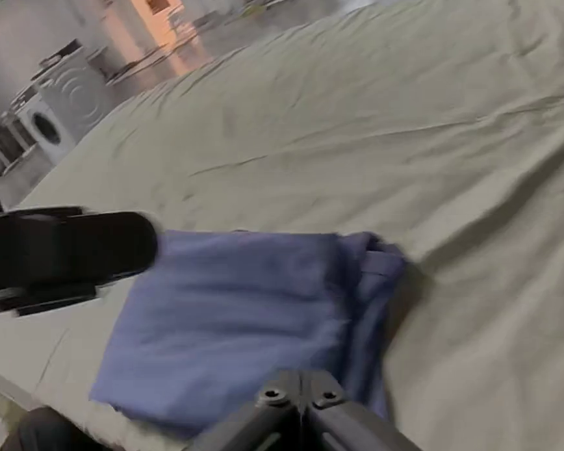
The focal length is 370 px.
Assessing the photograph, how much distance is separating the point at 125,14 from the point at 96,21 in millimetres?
620

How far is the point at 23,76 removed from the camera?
553.2 centimetres

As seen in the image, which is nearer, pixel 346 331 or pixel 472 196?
pixel 346 331

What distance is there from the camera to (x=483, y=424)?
17.2 centimetres

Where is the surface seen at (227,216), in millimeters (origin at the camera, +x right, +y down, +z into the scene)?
(-65, -10, 431)

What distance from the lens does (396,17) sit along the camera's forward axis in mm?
729

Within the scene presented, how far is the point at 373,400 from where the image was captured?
0.693 ft

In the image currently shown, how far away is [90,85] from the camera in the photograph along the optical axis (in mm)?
2590

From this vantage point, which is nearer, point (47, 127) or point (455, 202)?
point (455, 202)

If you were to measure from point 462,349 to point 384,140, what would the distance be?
0.872ft

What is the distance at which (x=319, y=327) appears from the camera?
247 mm

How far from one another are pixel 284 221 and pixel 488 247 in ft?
0.659

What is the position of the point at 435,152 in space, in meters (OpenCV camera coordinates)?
(0.158, -0.075, 0.355)

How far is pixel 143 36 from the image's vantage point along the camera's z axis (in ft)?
21.972

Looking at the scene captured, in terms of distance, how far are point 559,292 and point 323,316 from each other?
0.546 feet

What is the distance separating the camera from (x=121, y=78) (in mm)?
6255

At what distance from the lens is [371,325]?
0.804ft

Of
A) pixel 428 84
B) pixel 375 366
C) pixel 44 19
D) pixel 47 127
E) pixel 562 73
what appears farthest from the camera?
pixel 44 19

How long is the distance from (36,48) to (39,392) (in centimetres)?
789.4

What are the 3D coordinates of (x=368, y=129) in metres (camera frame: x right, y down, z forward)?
(0.106, -0.118, 0.437)

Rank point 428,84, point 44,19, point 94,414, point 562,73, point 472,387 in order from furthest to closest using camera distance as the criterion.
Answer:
point 44,19, point 428,84, point 562,73, point 94,414, point 472,387

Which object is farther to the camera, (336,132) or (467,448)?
(336,132)

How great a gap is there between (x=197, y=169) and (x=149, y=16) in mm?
7659
